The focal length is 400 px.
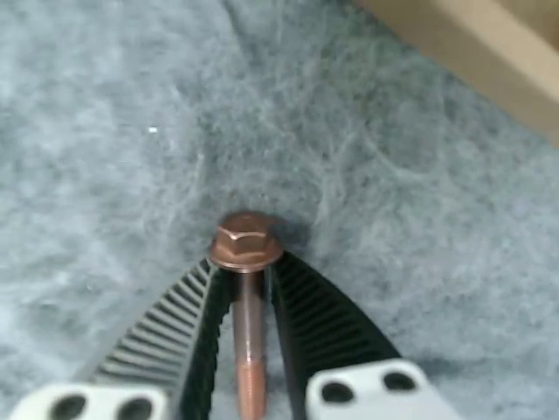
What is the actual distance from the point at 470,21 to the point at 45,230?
120 mm

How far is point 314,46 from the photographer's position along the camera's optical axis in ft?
0.338

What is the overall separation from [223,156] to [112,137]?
0.030 metres

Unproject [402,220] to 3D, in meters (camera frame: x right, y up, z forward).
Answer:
(0.040, -0.004, 0.121)

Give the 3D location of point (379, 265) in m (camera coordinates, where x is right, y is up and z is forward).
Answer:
(0.034, -0.018, 0.125)

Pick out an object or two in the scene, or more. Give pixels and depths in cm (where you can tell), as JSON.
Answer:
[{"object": "copper bolt", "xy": [247, 253], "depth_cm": 11.0}, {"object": "box", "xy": [472, 43]}]

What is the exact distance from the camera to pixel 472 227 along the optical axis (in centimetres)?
12.3

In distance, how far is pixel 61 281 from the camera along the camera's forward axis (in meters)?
0.121

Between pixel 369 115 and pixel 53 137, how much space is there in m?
0.086

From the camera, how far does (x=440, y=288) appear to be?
13.0cm

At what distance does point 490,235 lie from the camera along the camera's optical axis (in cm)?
12.4

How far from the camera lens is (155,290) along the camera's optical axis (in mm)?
123

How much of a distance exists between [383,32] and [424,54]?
0.013 meters

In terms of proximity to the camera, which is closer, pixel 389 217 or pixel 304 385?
pixel 304 385

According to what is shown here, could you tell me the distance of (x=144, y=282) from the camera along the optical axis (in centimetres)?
12.2

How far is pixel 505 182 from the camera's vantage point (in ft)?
0.387

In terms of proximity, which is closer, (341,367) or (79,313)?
(341,367)
